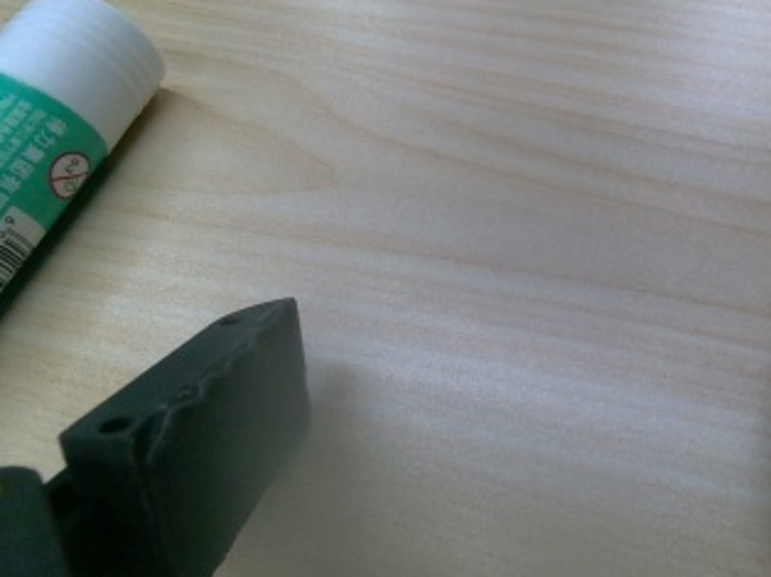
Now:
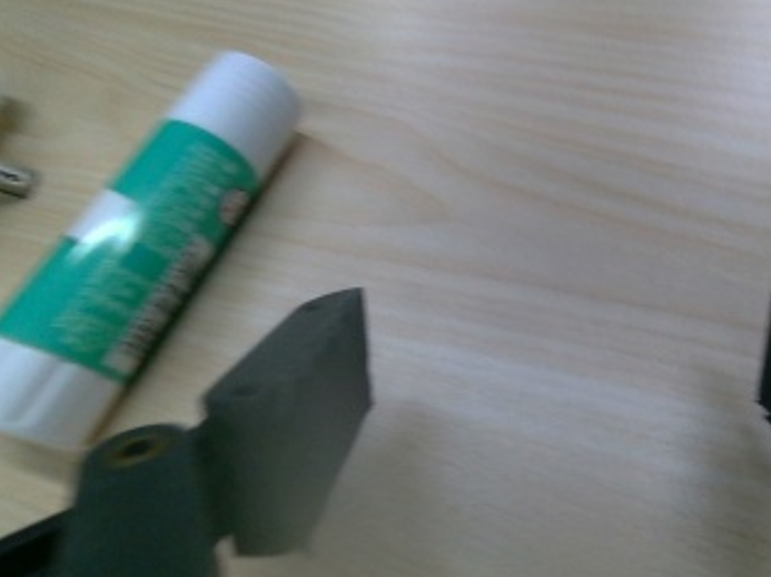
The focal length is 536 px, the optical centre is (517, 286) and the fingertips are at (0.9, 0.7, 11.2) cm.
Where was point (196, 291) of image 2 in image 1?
[29, 277]
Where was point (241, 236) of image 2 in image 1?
[88, 212]
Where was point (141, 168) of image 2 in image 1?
out of view
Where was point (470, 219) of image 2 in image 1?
[364, 185]
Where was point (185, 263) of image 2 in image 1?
[6, 245]
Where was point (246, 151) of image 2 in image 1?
[82, 107]
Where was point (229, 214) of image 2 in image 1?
[66, 185]
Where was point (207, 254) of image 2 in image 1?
[38, 233]
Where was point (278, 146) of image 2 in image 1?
[136, 103]
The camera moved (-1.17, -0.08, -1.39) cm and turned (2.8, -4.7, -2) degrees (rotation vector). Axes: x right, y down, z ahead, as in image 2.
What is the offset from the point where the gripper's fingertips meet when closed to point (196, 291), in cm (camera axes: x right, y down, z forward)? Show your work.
Same point in image 1: (29, 277)
Lens distortion: small
Without the rotation = (29, 277) rotated by (-2.8, 4.7, 2) degrees = (104, 288)
Shift in x = 104 - 196 = -92 px
Pixels from centre = 104 - 517 = -413 px
Depth = (focal length * move right - pixels from centre * move ahead) / shift = (536 * (-1.17) - (-413) * (-1.39)) / (-92) = (-627.12 - 574.07) / (-92) = -1201.19 / (-92) = 13.1 cm
Right of the camera = (x - centre x) * depth / focal length = (196 - 517) * 13.1 / 536 = -7.8 cm
Down from the camera = (y - centre y) * depth / focal length = (291 - 286) * 13.1 / 536 = 0.1 cm
Offset = (right, down, depth) - fingertips = (-7.8, 0.1, 13.1) - (0.9, 0.7, 11.2) = (-8.7, -0.6, 1.9) cm
Between the fingers? no
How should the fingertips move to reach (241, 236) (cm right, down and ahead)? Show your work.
Same point in image 1: (88, 212)
Lens distortion: small
Without the rotation = (88, 212) rotated by (-2.8, 4.7, 2) degrees = (160, 229)
Shift in x = 160 - 241 = -81 px
Pixels from centre = 160 - 517 = -357 px
Depth = (focal length * move right - pixels from centre * move ahead) / shift = (536 * (-1.17) - (-357) * (-1.39)) / (-81) = (-627.12 - 496.23) / (-81) = -1123.35 / (-81) = 13.9 cm
Right of the camera = (x - centre x) * depth / focal length = (241 - 517) * 13.9 / 536 = -7.2 cm
Down from the camera = (y - centre y) * depth / focal length = (236 - 286) * 13.9 / 536 = -1.3 cm
Offset = (right, down, depth) - fingertips = (-7.2, -1.3, 13.9) - (0.9, 0.7, 11.2) = (-8.1, -2.0, 2.7) cm
Between the fingers? no
